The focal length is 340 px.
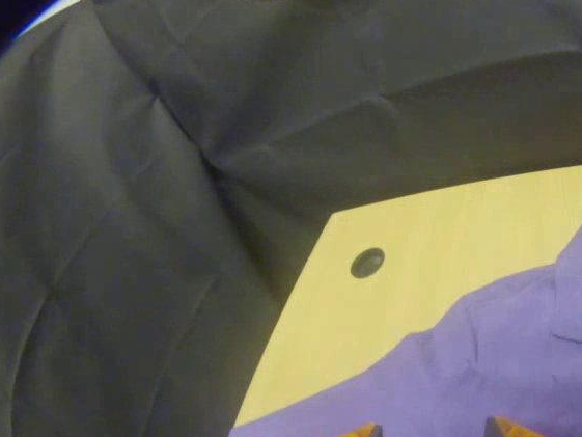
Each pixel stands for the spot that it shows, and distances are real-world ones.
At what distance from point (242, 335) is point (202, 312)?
207mm

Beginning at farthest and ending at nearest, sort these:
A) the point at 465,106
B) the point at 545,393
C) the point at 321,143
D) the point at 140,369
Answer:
the point at 140,369, the point at 321,143, the point at 465,106, the point at 545,393

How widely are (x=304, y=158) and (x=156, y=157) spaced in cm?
47.7

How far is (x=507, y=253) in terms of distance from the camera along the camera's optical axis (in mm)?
364

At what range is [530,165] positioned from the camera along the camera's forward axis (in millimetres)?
455

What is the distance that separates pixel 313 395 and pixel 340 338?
12.1cm

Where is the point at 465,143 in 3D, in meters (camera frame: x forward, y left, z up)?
(0.510, -0.273, 0.156)

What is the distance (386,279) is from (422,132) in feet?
0.963

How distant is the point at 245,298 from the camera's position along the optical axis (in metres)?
1.221

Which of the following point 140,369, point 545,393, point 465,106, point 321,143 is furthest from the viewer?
point 140,369

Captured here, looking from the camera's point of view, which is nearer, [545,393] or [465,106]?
[545,393]

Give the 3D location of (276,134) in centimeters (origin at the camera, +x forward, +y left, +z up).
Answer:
(76.0, 4.3, 21.5)

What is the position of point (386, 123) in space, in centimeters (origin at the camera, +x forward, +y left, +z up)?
(57.9, -15.5, 19.9)

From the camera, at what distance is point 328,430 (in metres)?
0.310

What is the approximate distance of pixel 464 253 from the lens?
0.424m

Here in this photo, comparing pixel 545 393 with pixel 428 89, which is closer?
pixel 545 393

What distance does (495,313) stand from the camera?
285 millimetres

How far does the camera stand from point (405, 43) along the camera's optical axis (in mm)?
440

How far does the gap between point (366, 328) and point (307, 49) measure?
0.543 meters

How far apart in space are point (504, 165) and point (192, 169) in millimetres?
782

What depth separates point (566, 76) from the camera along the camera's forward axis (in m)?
0.315

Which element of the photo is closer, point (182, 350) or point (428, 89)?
point (428, 89)

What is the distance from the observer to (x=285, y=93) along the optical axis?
668 mm
